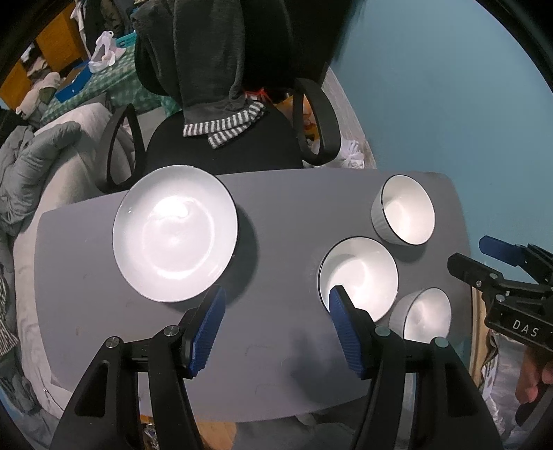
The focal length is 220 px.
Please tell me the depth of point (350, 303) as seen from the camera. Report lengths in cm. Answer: 9.3
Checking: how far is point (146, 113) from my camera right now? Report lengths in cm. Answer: 112.3
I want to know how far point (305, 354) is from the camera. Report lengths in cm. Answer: 25.8
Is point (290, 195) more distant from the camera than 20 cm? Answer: Yes
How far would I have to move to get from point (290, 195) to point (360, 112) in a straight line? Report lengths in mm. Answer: 645
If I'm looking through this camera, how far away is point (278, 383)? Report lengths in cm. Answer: 24.3
